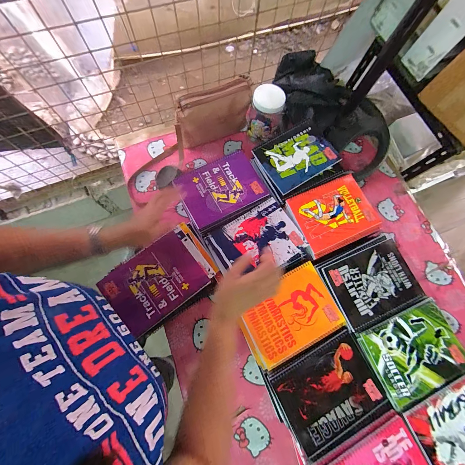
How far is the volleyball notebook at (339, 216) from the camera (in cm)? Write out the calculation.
Endpoints: (300, 231), (366, 197)
Physical span ~ 18.7 cm
Span in the image = sqrt((366 - 300)**2 + (231 - 197)**2) = 74 px
Focal length ~ 220 px
Depth = focal length * physical span / span in the image = 220 * 18.7 / 74 = 55.6 cm
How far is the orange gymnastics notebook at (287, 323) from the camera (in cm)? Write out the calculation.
Endpoints: (246, 341), (328, 291)
Physical span ~ 21.3 cm
Span in the image = sqrt((328 - 246)**2 + (341 - 291)**2) = 96 px
Depth = focal length * physical span / span in the image = 220 * 21.3 / 96 = 48.8 cm
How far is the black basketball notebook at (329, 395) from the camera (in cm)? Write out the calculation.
Endpoints: (286, 422), (373, 371)
Physical span ~ 20.2 cm
Span in the image = sqrt((373 - 286)**2 + (422 - 371)**2) = 101 px
Depth = focal length * physical span / span in the image = 220 * 20.2 / 101 = 44.0 cm
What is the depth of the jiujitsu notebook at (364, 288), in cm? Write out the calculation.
Endpoints: (335, 301), (406, 264)
Physical span ~ 18.5 cm
Span in the image = sqrt((406 - 335)**2 + (301 - 264)**2) = 80 px
Depth = focal length * physical span / span in the image = 220 * 18.5 / 80 = 50.9 cm
